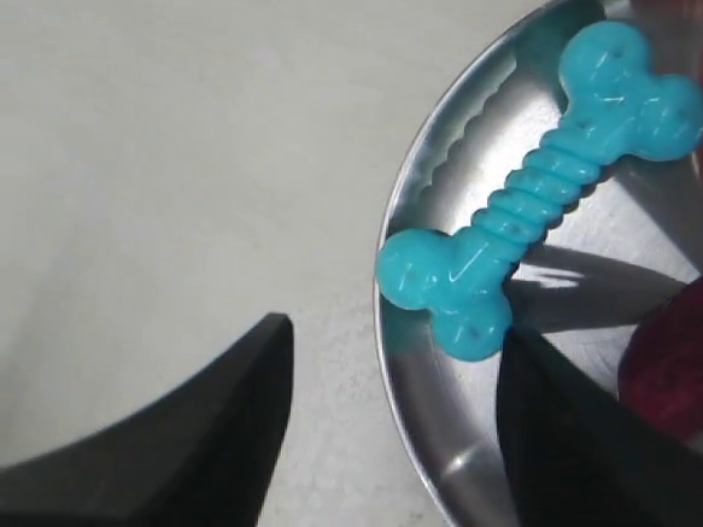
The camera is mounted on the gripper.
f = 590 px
Prompt: Tell me how much farther the gripper must advance to line up with the bone at (x=544, y=191). (Unit: cm) A rough figure will do.
Response: About 10 cm.

Prompt: The plate at (x=456, y=429): offset from the fingertips, in the hand frame, in cm? A rough figure will do.
Response: Right: 3 cm, down: 9 cm, forward: 9 cm.

Prompt: Does reaching the bone at (x=544, y=191) mean moving the hand left or right?
Response: Right.

